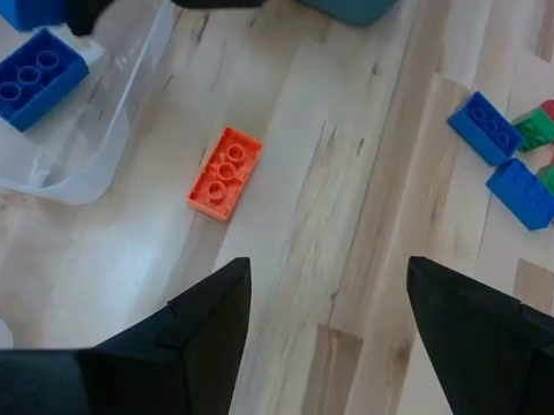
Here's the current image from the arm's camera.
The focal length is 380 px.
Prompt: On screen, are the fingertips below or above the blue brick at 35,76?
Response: In the photo, the fingertips are below the blue brick at 35,76.

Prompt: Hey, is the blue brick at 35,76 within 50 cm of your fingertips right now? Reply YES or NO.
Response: YES.

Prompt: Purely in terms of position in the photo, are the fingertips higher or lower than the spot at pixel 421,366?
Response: In the photo, the fingertips appear higher than the spot at pixel 421,366.

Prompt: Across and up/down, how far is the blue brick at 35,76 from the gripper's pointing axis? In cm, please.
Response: It's 19 cm left and 6 cm up in the gripper's frame.

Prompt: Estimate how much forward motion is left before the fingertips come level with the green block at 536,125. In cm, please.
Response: I'd say 26 cm.

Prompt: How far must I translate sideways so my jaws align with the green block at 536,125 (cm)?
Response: Something like 22 cm right.

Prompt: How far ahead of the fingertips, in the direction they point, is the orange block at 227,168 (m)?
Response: That'd be 0.17 m.

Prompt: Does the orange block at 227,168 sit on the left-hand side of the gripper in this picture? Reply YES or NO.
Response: YES.

